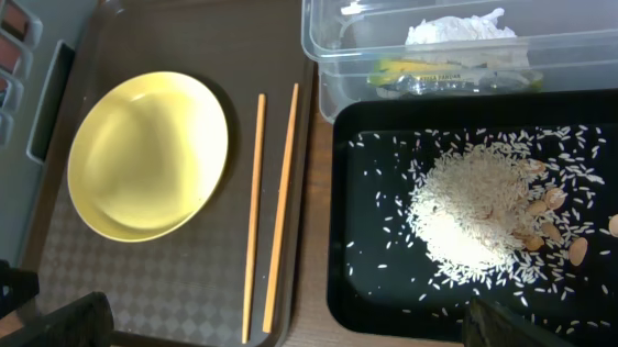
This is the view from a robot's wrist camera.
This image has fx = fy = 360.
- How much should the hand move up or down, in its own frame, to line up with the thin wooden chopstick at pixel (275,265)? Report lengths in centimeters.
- 11.7 centimetres down
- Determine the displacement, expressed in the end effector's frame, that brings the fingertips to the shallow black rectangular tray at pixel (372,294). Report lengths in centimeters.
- 7.4 centimetres right, then 12.7 centimetres down, then 16.5 centimetres forward
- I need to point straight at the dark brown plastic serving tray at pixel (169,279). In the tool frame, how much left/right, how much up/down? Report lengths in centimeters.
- 11.1 centimetres left, then 14.6 centimetres down
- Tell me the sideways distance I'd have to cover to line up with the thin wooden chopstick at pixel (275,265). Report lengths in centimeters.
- 0.8 centimetres left
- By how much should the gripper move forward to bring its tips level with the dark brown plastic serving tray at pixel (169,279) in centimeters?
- around 20.8 centimetres
